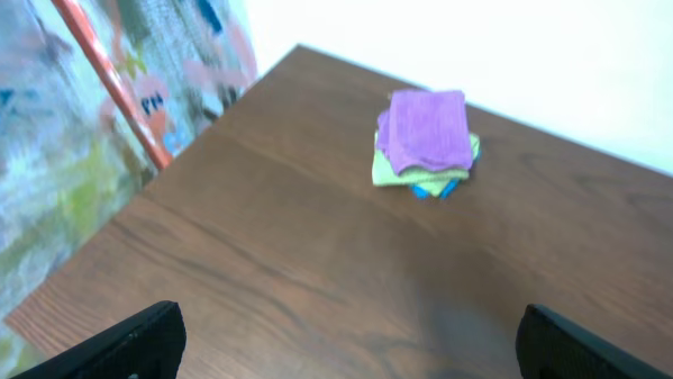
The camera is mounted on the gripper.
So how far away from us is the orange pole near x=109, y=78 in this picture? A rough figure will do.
79cm.

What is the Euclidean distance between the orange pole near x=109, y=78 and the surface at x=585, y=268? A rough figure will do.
99cm.

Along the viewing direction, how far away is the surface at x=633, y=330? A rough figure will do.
53cm.

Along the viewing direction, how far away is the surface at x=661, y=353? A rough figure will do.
51cm.

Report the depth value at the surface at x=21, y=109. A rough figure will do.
68cm.

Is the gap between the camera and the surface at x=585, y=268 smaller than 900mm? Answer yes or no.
Yes.

